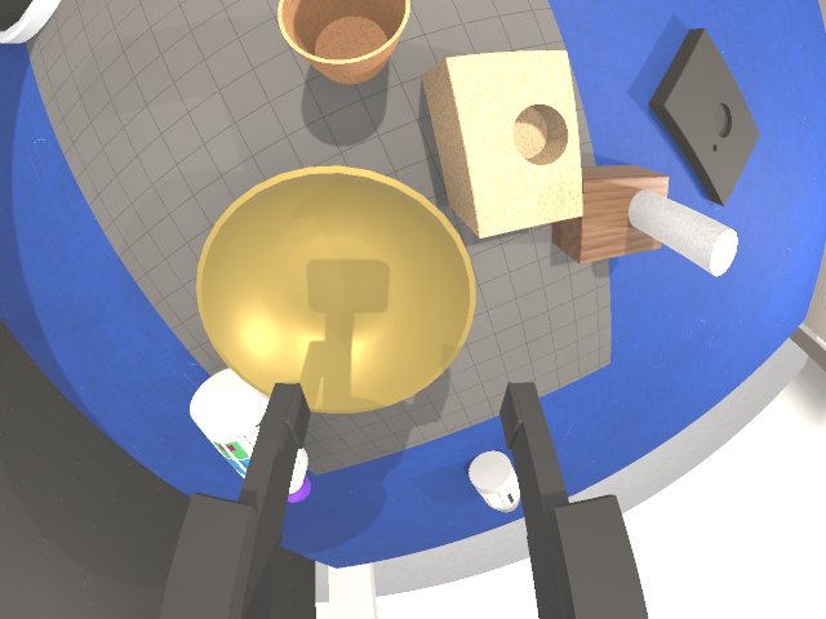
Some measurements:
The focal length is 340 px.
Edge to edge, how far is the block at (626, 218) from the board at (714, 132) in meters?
around 0.042 meters
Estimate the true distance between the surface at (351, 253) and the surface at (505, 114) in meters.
around 0.110 meters
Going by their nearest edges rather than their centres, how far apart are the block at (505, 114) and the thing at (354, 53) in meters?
around 0.018 meters
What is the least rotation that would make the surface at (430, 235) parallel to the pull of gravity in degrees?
around 35°
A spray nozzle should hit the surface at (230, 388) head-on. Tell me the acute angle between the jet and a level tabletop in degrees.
around 0°
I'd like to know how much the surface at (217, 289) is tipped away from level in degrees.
around 61°
